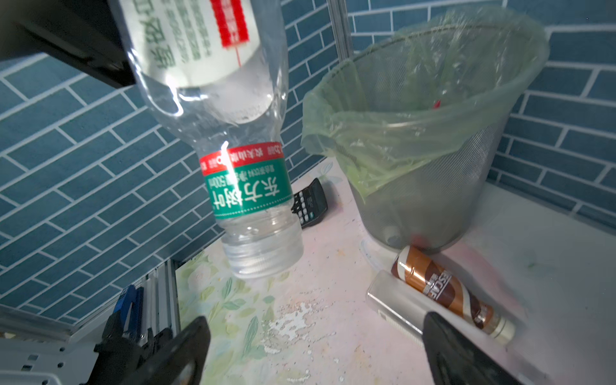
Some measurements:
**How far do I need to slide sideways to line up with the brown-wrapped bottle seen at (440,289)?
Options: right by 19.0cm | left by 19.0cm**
right by 19.0cm

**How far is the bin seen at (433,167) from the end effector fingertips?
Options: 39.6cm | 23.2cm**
23.2cm

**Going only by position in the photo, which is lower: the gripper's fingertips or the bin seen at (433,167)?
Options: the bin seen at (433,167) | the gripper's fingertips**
the gripper's fingertips

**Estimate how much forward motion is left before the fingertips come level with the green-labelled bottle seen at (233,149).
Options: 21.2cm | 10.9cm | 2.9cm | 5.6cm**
2.9cm

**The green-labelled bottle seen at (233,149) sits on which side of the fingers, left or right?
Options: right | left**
left

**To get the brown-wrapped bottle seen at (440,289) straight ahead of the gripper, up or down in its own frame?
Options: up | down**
down

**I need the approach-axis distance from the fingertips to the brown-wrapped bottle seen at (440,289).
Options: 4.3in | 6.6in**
6.6in

